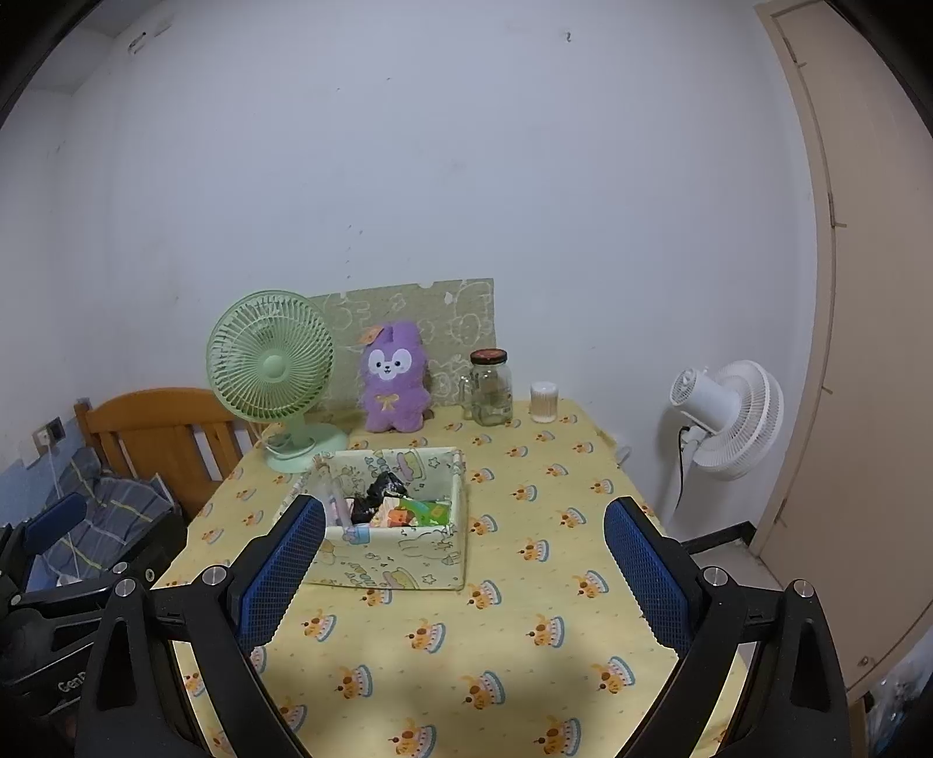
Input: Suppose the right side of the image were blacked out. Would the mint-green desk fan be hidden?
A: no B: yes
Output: A
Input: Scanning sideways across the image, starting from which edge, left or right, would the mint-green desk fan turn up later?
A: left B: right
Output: B
